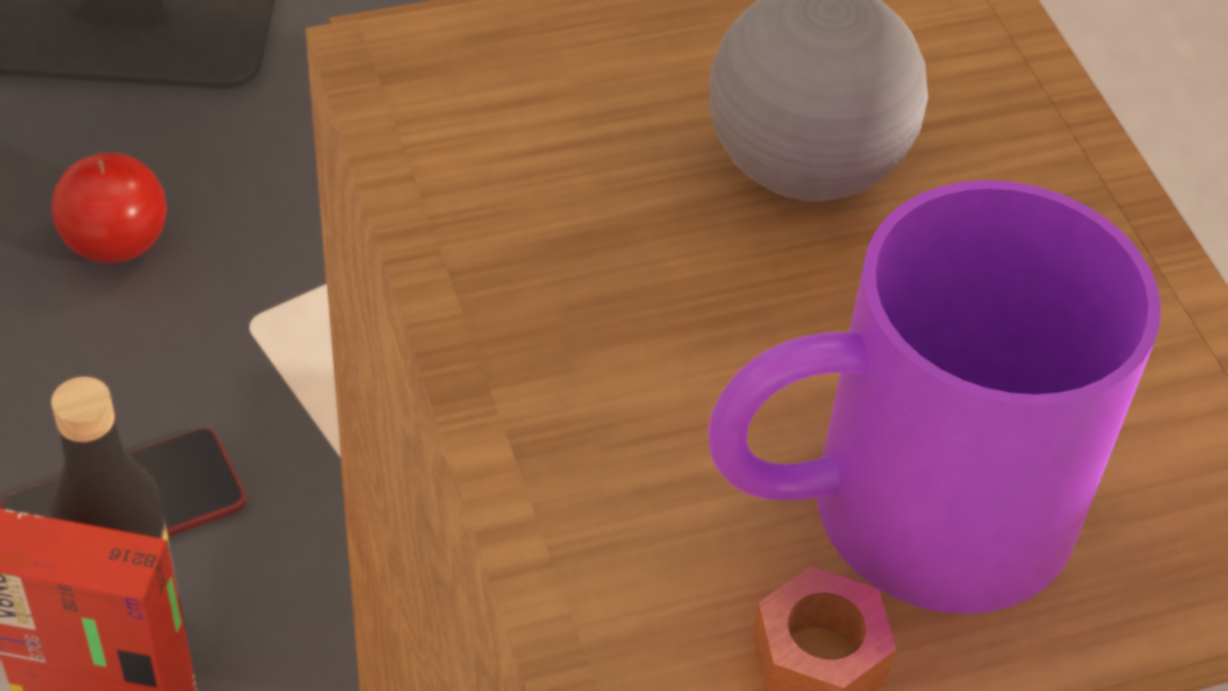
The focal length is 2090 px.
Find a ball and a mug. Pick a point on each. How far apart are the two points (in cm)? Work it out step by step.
Ball: pixel (817, 95), depth ~ 60.8 cm
Mug: pixel (939, 443), depth ~ 51.1 cm
Difference across the image ~ 9.9 cm
Depth difference = 60.8 - 51.1 = 9.7 cm
Straight-line distance = sqrt(difference across the image**2 + depth difference**2) = sqrt(9.9**2 + 9.7**2) = 13.9 cm
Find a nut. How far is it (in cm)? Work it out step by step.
Position in the image: (831, 612)
Edges: (753, 628), (889, 628)
Span in pixels = 889 - 753 = 136 px
Real span ~ 3.5 cm
Distance = focal length * real span / span in pixels = 2090 * 3.5 / 136 = 53.8 cm
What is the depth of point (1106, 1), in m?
2.94
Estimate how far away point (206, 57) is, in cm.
158.7
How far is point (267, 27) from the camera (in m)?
1.62
